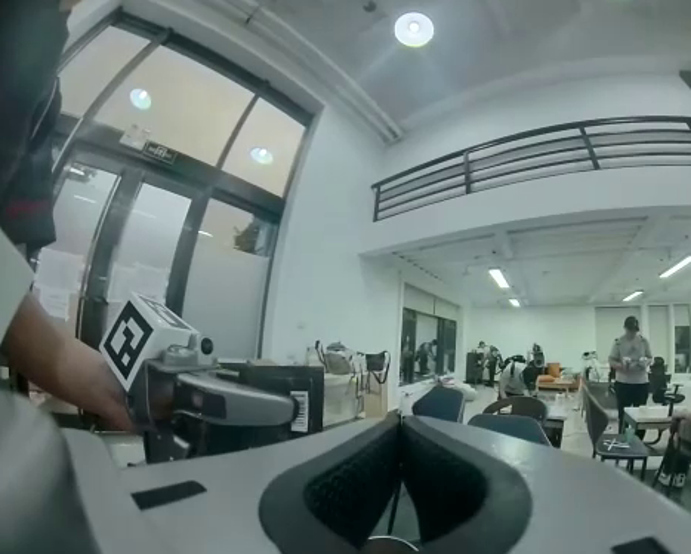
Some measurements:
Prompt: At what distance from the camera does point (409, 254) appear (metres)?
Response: 4.14 m.

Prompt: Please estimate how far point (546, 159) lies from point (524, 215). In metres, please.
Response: 1.02 m.

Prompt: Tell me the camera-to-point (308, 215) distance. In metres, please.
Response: 3.20 m.

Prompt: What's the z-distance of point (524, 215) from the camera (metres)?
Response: 1.95 m.

